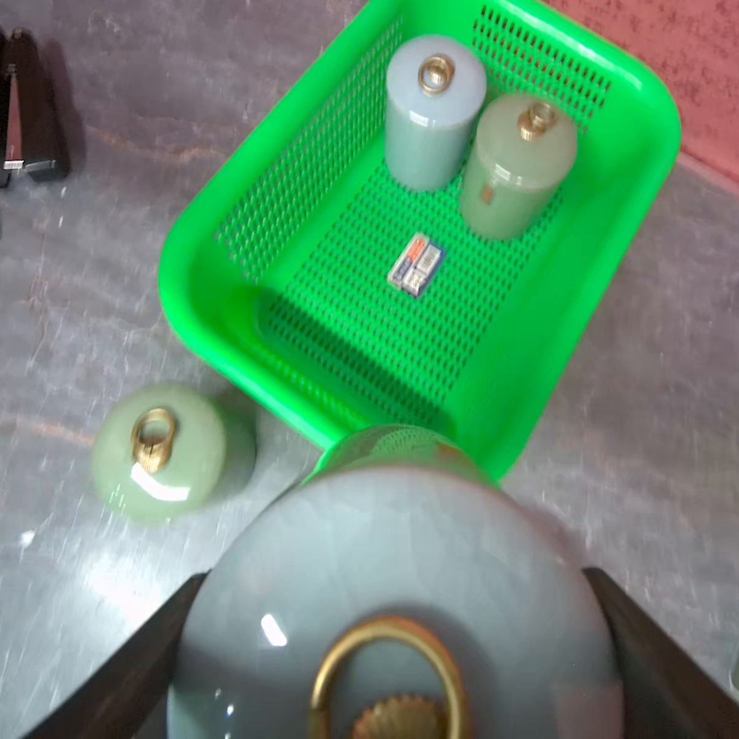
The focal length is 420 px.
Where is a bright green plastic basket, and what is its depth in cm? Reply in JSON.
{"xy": [289, 239], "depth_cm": 36.7}
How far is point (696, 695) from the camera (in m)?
0.056
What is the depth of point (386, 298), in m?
0.376
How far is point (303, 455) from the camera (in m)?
0.343
